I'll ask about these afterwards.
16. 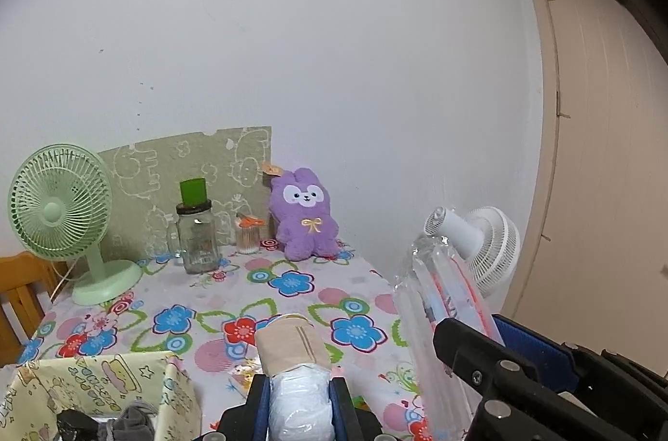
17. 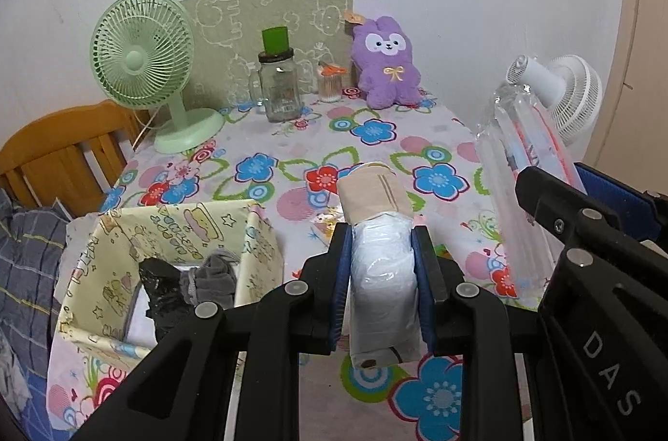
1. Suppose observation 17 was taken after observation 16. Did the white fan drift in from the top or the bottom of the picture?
the bottom
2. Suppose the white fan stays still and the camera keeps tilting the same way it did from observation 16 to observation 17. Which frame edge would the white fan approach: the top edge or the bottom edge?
the top edge
